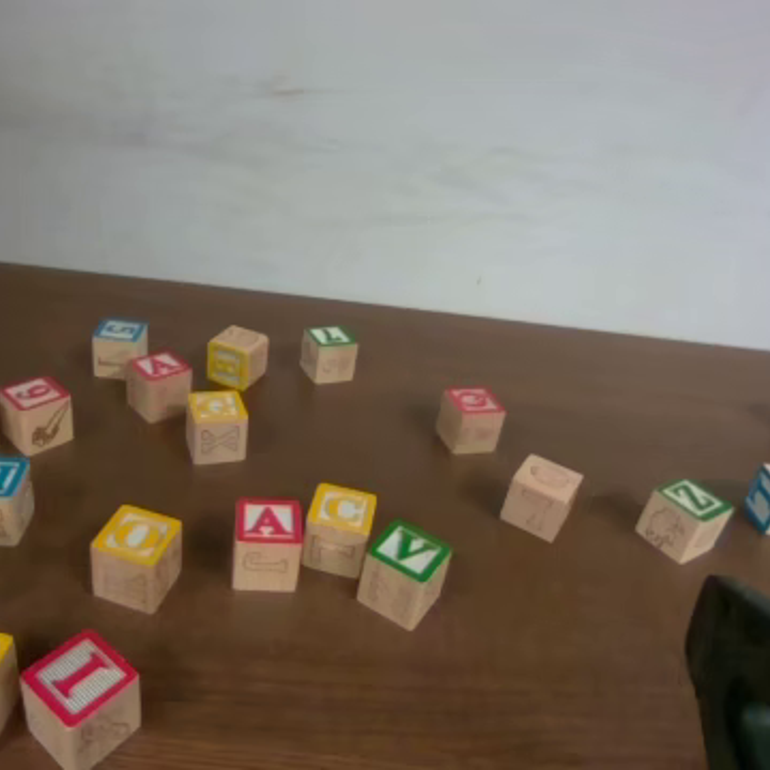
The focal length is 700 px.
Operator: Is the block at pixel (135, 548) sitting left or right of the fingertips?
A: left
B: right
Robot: A
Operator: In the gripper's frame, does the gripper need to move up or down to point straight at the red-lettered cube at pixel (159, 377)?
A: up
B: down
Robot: B
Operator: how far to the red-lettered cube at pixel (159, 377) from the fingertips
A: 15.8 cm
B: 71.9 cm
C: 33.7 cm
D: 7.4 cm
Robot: C
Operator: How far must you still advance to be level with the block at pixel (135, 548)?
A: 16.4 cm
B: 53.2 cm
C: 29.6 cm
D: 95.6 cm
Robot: A
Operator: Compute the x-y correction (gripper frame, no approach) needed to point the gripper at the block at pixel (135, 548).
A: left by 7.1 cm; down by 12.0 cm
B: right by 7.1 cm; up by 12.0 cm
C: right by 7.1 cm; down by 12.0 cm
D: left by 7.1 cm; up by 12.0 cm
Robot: A
